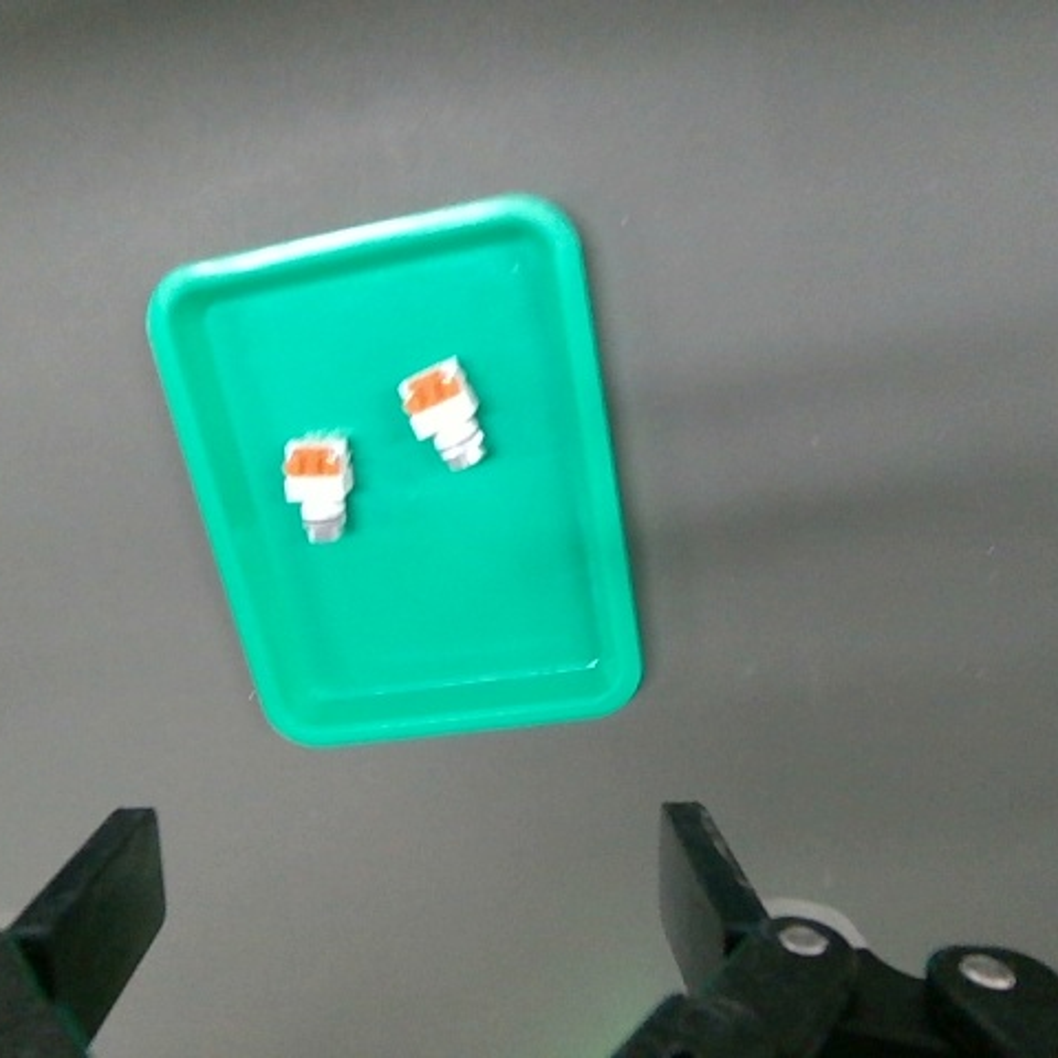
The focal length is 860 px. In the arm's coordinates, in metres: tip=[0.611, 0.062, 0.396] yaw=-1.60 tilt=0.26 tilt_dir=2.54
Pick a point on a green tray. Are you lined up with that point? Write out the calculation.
Green tray: at (463, 616)
Where the gripper would land: (538, 447)
Gap right in the picture ≈ -0.051 m
Gap up in the picture ≈ -0.119 m
Picture right, in the arm's axes = (cos(yaw), sin(yaw)) = (cos(-1.60), sin(-1.60)) = (-0.029, -1.000)
Picture up, in the arm's axes = (-sin(yaw), cos(yaw)) = (1.000, -0.029)
Move = gap right × picture right + gap up × picture up = -0.051 × (-0.029, -1.000) + (-0.119) × (1.000, -0.029) = (-0.118, 0.054) m
Target = tip + move = (0.611, 0.062) + (-0.118, 0.054) = (0.493, 0.116) m
Length of the move = √((-0.118)² + 0.054²) = 0.130 m
Lined up (within 0.02 m)? 0.130 ≥ 0.02, so no
